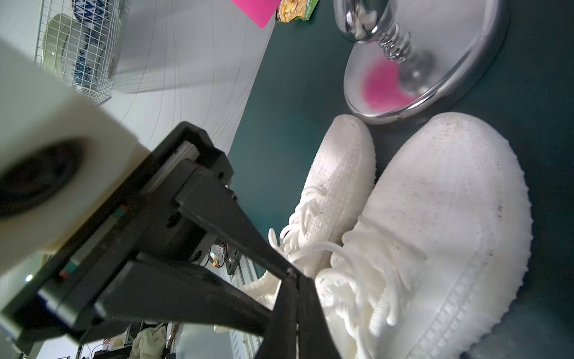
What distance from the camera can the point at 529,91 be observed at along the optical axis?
0.138 metres

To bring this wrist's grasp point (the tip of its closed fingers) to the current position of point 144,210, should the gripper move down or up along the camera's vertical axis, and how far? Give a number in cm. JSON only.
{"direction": "up", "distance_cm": 3.7}

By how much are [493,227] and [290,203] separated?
238mm

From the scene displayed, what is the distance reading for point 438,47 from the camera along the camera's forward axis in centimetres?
17.5

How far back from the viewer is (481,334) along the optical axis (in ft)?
0.385

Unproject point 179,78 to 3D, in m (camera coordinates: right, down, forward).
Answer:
(-0.331, -0.272, 0.598)

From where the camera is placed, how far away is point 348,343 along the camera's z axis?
0.376 ft

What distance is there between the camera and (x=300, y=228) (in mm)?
192

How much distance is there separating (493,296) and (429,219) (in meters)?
0.047

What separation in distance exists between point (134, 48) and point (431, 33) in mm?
671

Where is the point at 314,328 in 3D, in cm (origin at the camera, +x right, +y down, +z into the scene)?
(0.7, 4.6, 6.5)

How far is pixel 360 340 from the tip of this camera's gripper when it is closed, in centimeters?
5.1

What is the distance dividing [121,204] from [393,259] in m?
0.145

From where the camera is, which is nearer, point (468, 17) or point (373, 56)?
point (468, 17)

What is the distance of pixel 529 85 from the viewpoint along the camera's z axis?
139 mm

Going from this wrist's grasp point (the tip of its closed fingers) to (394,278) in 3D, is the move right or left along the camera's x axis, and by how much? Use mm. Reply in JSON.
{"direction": "right", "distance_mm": 58}

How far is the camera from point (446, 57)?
168 mm

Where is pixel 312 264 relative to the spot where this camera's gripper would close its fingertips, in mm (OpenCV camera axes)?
(17, 17, 71)

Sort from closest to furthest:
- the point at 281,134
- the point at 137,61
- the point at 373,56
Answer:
1. the point at 373,56
2. the point at 281,134
3. the point at 137,61

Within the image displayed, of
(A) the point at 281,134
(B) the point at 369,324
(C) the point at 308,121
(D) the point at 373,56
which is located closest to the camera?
(B) the point at 369,324

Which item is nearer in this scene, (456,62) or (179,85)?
(456,62)

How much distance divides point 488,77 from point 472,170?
0.090m

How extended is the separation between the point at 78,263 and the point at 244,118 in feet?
1.873

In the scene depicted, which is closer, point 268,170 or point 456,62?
point 456,62

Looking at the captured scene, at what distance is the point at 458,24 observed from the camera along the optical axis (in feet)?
0.546

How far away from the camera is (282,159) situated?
14.70 inches

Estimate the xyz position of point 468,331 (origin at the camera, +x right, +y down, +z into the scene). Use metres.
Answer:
(0.102, 0.083, 0.115)
